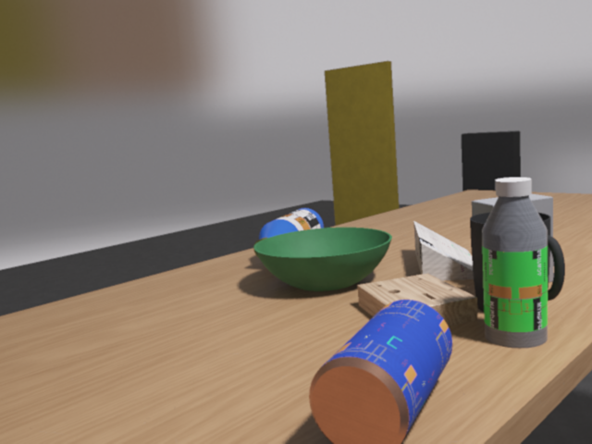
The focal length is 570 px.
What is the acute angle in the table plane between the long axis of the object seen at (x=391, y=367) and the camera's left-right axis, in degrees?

62

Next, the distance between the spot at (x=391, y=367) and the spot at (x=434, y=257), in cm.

38.3

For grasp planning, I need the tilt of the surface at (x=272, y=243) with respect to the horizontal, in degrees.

67

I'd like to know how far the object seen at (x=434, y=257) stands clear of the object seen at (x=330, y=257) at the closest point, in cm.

3.6

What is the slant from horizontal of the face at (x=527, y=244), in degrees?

90

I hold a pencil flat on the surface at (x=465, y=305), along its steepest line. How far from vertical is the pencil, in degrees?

0

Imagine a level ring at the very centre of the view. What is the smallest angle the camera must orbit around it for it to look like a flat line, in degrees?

10

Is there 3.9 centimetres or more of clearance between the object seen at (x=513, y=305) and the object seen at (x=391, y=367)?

yes

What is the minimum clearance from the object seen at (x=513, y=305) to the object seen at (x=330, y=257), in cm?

17.0

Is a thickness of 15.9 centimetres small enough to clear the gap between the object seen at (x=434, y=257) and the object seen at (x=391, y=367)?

yes

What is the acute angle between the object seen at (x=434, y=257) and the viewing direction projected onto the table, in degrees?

9

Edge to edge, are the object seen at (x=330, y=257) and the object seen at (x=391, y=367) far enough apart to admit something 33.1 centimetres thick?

no

